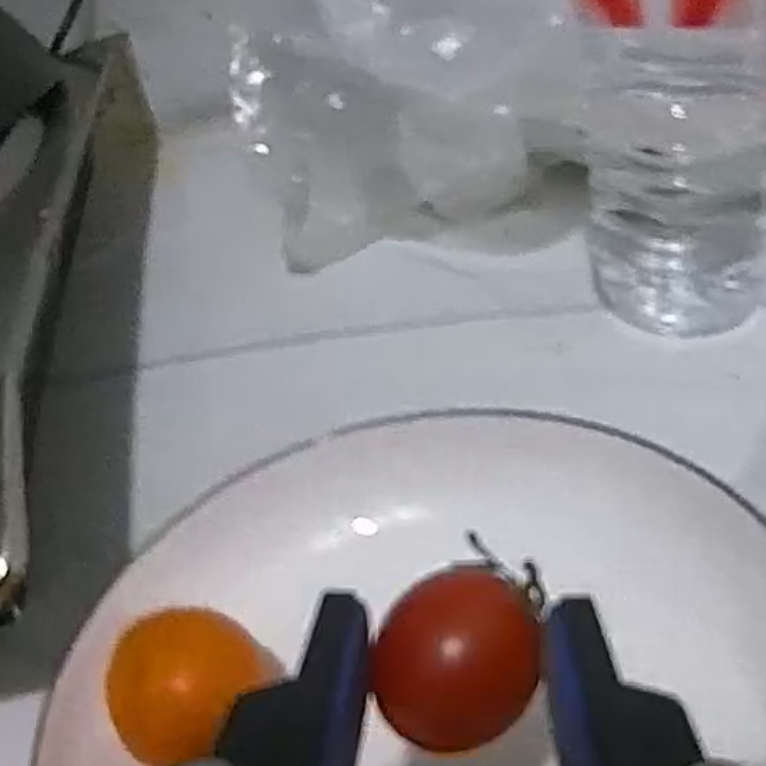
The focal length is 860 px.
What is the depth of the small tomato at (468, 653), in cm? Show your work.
Real span ~ 2.4 cm
Edge pixels: (405, 590), (525, 711)
Span in the image = sqrt((525 - 405)**2 + (711 - 590)**2) = 170 px
Depth = focal length * real span / span in the image = 860 * 2.4 / 170 = 12.1 cm
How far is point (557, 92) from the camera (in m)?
0.27
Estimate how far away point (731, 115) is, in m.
0.23
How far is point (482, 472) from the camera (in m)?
0.22
